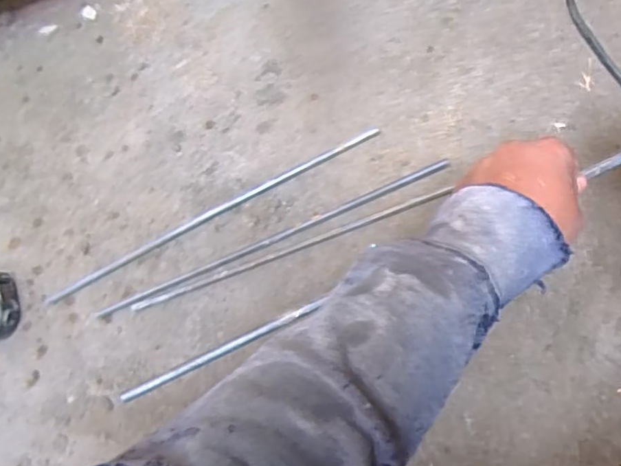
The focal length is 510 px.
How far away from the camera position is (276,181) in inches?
20.27

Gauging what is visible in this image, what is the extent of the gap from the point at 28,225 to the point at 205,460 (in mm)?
469

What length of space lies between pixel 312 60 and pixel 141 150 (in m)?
0.20

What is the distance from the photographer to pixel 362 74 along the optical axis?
1.683 ft

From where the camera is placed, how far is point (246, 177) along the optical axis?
20.75 inches

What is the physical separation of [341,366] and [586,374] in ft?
1.17

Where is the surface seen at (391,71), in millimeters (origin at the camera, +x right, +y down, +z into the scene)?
(80, -159, 510)

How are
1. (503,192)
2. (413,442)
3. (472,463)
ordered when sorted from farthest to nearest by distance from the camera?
(472,463) → (503,192) → (413,442)

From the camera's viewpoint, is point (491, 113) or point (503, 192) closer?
point (503, 192)

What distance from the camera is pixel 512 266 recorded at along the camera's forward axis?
0.867 feet

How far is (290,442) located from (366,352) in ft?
0.18

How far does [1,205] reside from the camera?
0.57m

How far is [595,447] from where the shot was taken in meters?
0.46

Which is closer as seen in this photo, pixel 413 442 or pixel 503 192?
pixel 413 442

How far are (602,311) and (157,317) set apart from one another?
0.44 meters

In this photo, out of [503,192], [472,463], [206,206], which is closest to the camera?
[503,192]

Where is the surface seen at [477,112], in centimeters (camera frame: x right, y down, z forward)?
(16.2, -11.6, 49.9)

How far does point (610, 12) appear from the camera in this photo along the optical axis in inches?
19.22

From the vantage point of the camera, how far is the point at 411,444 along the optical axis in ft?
0.83

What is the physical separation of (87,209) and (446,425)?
0.43 m

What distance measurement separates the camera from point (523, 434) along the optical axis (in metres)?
0.47

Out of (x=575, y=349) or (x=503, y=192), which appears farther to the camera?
(x=575, y=349)

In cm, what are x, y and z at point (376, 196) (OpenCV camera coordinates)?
(6.6, -3.6, 50.4)
